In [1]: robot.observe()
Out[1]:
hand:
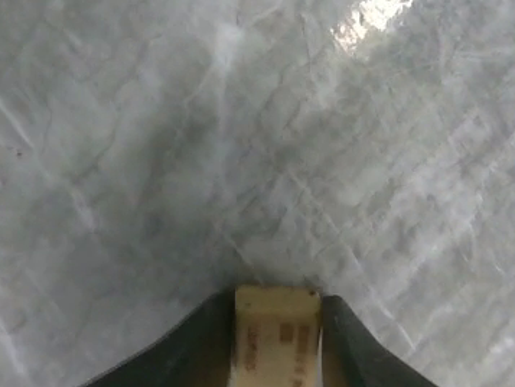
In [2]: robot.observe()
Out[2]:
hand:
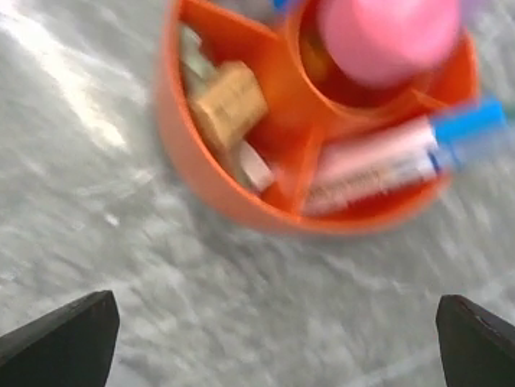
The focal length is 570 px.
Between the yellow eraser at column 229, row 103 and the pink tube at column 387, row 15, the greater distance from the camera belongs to the yellow eraser.
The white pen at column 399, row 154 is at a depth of 0.260 m.
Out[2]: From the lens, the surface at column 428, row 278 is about 0.368 m away.
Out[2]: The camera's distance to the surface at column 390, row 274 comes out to 0.360 m.
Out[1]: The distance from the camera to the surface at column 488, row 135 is 0.136 m.
